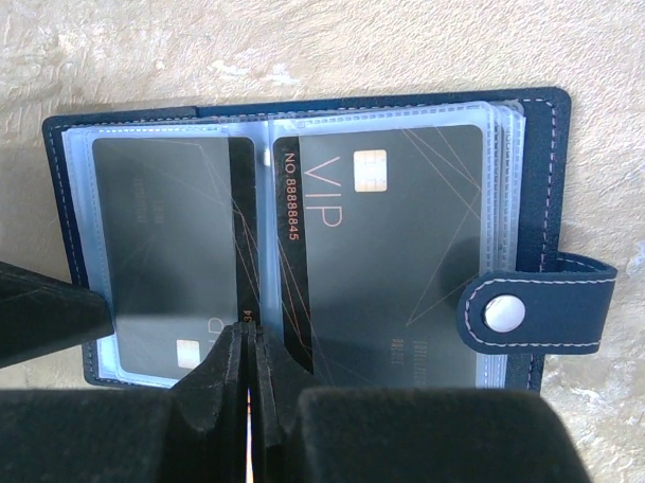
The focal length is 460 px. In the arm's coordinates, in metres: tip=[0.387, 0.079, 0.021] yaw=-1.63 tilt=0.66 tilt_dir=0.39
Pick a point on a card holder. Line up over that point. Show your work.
Card holder: pixel (556, 186)
Spot straight below the gripper: (251, 316)
Offset right in the image ≈ 0.082 m
Offset up in the image ≈ 0.045 m
Image right, in the arm's axes = (cos(yaw), sin(yaw)) = (cos(-1.63), sin(-1.63)) = (-0.059, -0.998)
Image up, in the arm's axes = (-sin(yaw), cos(yaw)) = (0.998, -0.059)
Move = offset right * image right + offset up * image up = 0.082 * (-0.059, -0.998) + 0.045 * (0.998, -0.059) = (0.040, -0.084) m
Goal = tip + move = (0.387, 0.079) + (0.040, -0.084) = (0.427, -0.005) m
Length of the move = sqrt(0.040^2 + (-0.084)^2) = 0.093 m
Lined up already (within 0.02 m)? 0.093 >= 0.02, so no
